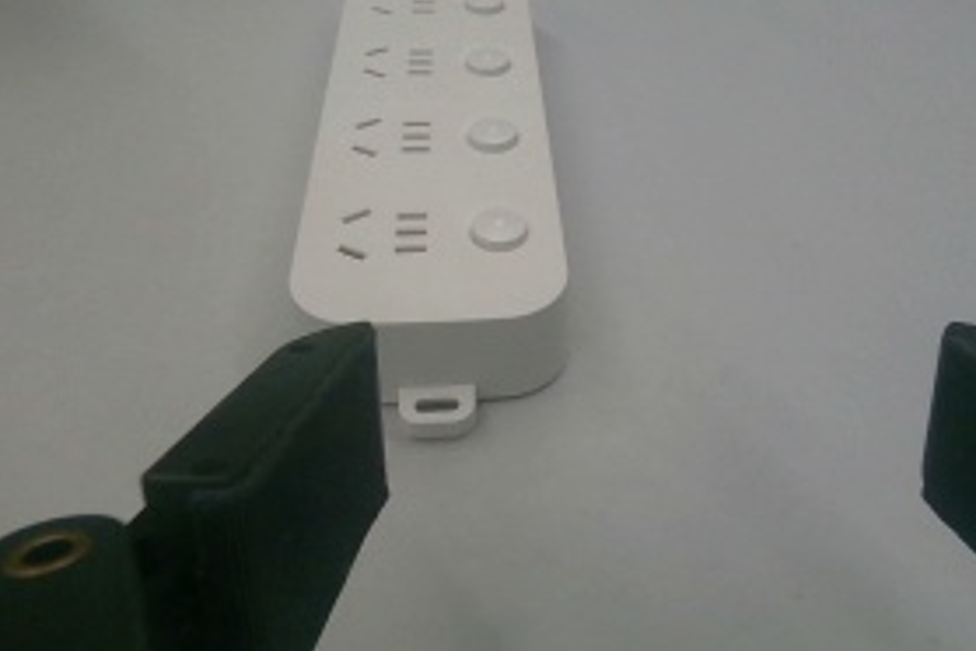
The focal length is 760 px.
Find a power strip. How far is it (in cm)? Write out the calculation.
Location: (428, 257)
Edges: (309, 194), (554, 194)
Span in the image = 554 - 309 = 245 px
Actual span: about 6.5 cm
Depth = focal length * actual span / span in the image = 760 * 6.5 / 245 = 20.2 cm
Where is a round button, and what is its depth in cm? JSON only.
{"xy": [501, 229], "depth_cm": 19.4}
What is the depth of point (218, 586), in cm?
6.4
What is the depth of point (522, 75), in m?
0.250
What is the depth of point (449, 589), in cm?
16.3
